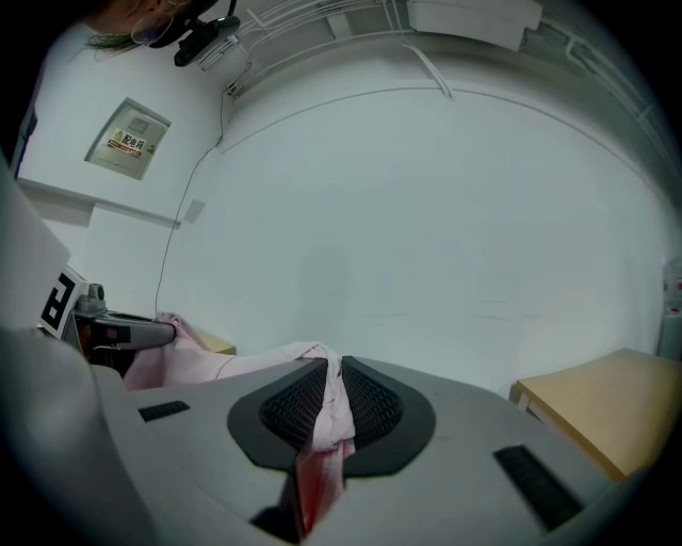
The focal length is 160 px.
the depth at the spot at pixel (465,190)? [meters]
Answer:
0.422m.
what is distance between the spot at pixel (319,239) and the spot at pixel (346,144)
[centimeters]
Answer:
43.7cm.
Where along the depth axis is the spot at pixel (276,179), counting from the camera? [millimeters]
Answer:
674mm.
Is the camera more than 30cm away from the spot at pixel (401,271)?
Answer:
Yes.
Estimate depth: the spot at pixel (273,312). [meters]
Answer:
0.638m.
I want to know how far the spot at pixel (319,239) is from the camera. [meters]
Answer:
0.589m.
